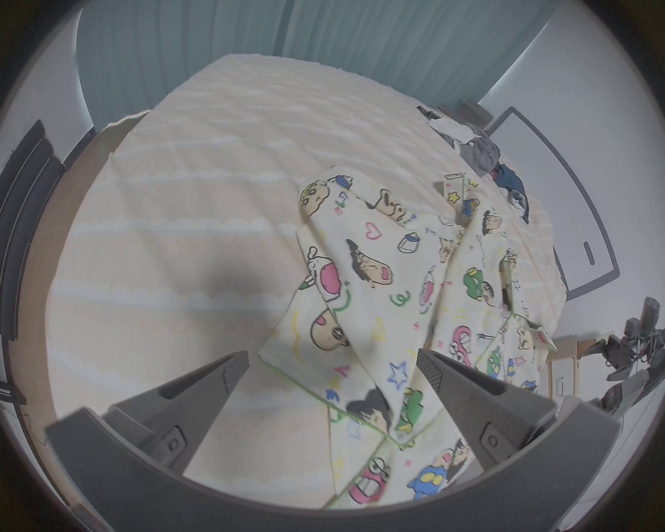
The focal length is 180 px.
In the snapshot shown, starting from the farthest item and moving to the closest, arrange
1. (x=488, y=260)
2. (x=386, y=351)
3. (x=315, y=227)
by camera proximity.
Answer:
(x=488, y=260)
(x=315, y=227)
(x=386, y=351)

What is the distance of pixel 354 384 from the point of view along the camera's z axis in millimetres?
129

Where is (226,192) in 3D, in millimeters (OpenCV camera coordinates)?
(-119, -83, 176)

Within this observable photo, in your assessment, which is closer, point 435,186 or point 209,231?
point 209,231

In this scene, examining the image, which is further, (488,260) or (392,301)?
(488,260)

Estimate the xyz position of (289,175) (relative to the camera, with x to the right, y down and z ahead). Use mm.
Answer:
(-54, -114, 209)

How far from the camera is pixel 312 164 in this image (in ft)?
0.750

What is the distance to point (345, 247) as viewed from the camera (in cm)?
17.2

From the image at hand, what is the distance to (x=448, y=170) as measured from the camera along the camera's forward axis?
1.268 ft

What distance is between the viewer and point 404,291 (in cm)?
17.2

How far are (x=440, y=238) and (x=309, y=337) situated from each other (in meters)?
0.215

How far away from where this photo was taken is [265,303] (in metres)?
0.143

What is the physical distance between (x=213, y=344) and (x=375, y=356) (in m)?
0.132

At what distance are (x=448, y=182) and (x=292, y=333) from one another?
36.9 cm

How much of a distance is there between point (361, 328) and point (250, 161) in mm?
237

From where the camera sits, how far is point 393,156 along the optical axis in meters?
0.310

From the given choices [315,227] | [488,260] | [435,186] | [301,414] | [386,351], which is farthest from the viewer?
[435,186]

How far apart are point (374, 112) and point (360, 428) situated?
64.1 cm

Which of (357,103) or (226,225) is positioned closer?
(226,225)

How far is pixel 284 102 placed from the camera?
0.292 meters

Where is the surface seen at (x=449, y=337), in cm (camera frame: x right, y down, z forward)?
(13.3, 8.2, 17.3)

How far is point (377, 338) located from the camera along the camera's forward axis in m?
0.144

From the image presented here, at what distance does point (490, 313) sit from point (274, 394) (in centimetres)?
30.9
